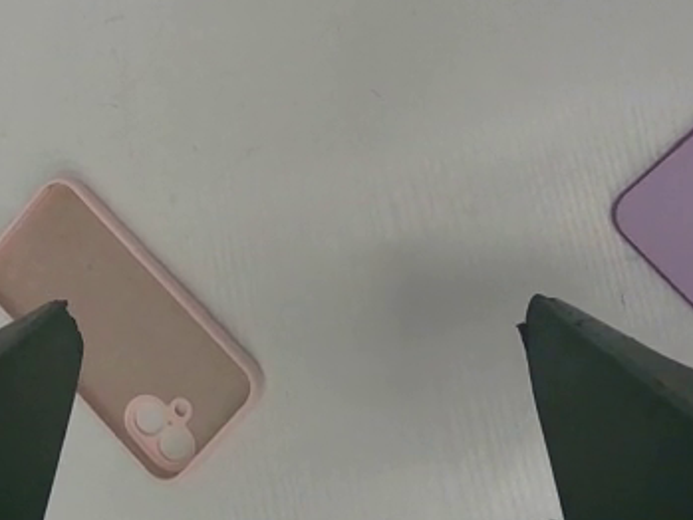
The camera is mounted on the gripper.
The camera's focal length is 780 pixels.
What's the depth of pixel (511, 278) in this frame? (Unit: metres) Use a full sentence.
Along the camera's viewing axis, pixel (511, 278) is 0.339 metres out.
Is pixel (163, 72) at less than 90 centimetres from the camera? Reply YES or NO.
YES
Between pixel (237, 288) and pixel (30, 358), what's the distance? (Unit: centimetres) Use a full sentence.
The real-world distance between pixel (237, 288) and pixel (30, 358) is approximately 24.4 centimetres.
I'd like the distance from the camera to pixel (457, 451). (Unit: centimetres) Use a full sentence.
The distance from the camera to pixel (457, 451) is 34.6 centimetres.
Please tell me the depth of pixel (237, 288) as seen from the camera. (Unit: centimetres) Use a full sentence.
Relative to the camera, pixel (237, 288) sits at a depth of 36.6 centimetres.
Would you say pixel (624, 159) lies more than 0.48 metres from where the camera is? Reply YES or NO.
NO
